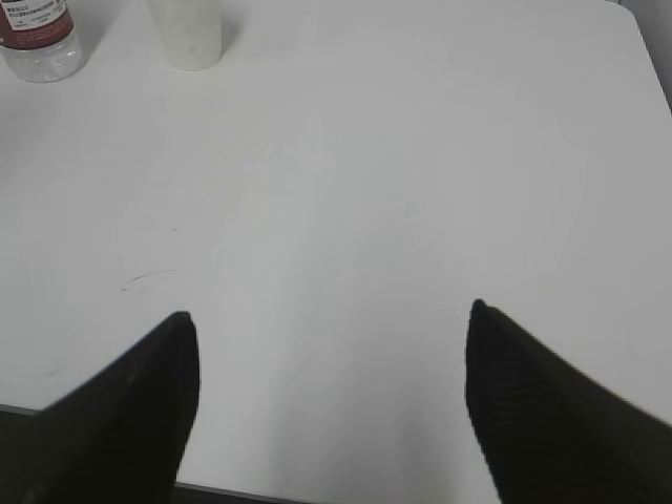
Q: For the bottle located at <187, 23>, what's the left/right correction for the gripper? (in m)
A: Something like 0.120 m to the left.
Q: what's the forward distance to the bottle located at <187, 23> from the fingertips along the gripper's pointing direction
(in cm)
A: The bottle located at <187, 23> is 39.1 cm ahead.
